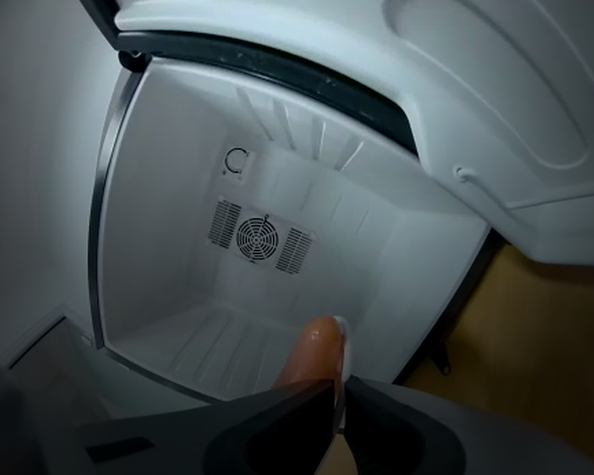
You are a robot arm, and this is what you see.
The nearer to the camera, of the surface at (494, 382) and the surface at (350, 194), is the surface at (494, 382).
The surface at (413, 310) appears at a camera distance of 0.238 meters.
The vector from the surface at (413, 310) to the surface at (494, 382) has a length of 0.136 meters.
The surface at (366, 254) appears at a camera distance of 0.404 meters.
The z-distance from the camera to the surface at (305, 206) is 0.399 meters.
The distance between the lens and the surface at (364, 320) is 0.357 meters.
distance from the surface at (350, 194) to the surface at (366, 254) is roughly 0.125 meters
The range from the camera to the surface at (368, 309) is 0.360 meters.
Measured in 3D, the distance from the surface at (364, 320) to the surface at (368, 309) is 0.023 meters.
